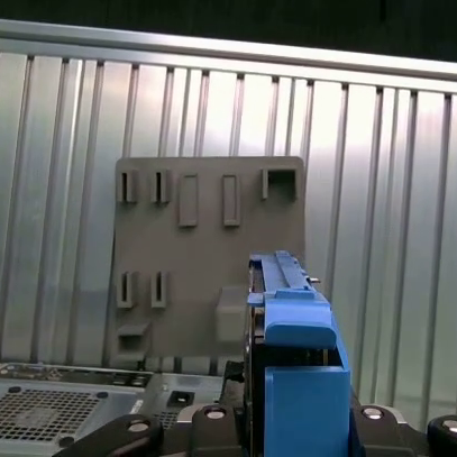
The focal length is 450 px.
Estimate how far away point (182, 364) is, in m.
0.487
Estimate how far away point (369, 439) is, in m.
0.097
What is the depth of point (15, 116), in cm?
49.2
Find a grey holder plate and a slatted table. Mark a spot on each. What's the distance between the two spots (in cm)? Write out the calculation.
Grey holder plate: pixel (202, 244), depth ≈ 48.4 cm
Slatted table: pixel (437, 256), depth ≈ 49.9 cm
Offset across the image ≈ 26.3 cm
Depth offset = 49.9 - 48.4 = 1.5 cm
Distance = √(offset across the image² + depth offset²) = √(26.3² + 1.5²) = 26.3 cm
